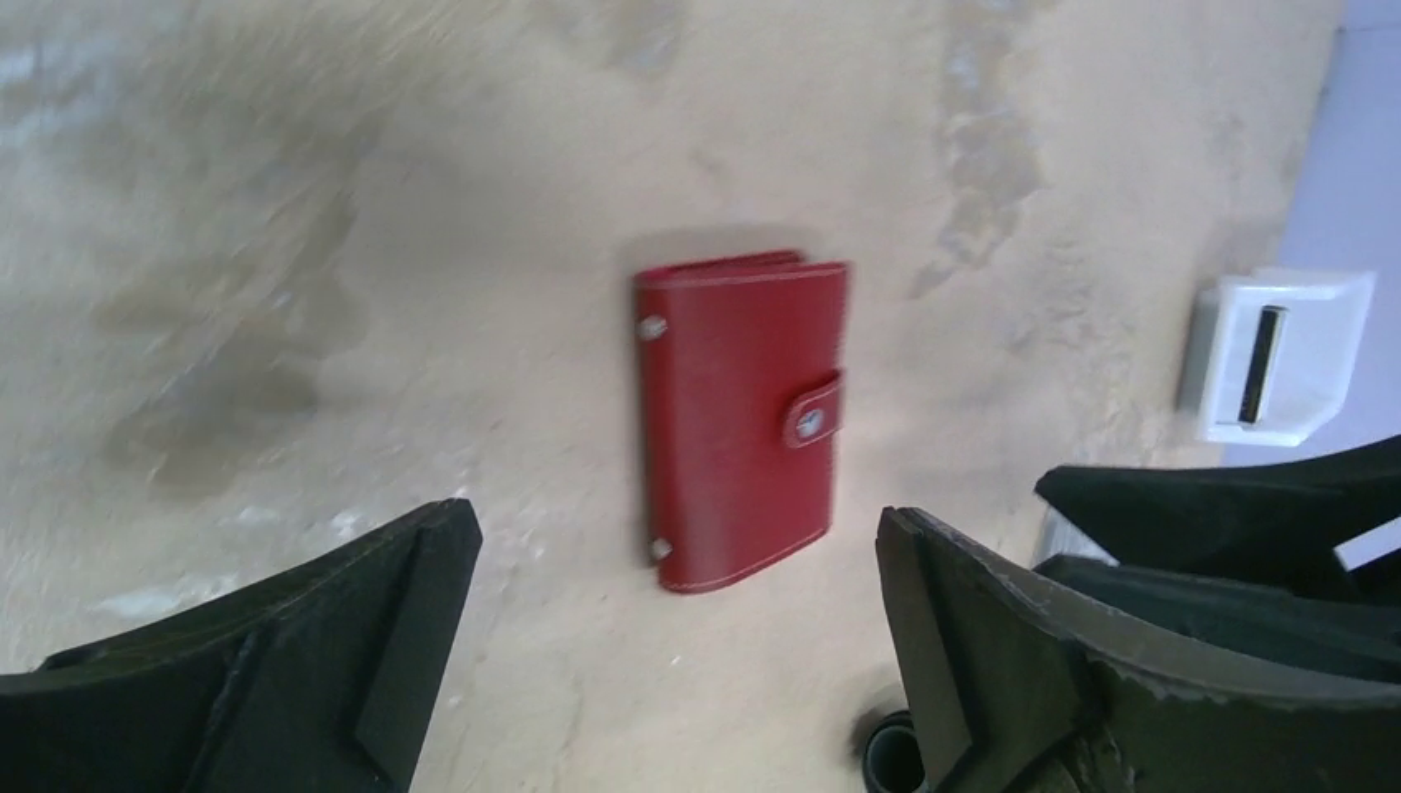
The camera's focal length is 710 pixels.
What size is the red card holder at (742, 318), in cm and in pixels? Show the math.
Real size ≈ 10.8 cm
Edge pixels: (740, 259), (759, 570)
Apparent size = √((759 - 740)² + (570 - 259)²) = 312 px
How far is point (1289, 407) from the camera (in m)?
0.541
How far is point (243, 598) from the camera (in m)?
0.089
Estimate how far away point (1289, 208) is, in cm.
66.5
